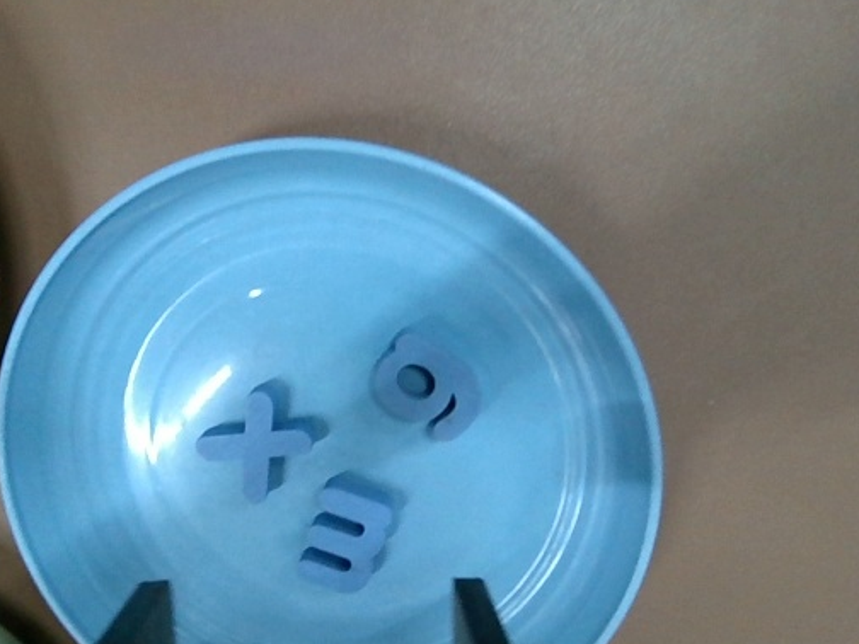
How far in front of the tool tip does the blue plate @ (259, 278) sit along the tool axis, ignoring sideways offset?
0.047 m
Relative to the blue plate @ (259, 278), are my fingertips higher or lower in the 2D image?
lower
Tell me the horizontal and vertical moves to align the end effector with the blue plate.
left 0.018 m, then up 0.080 m
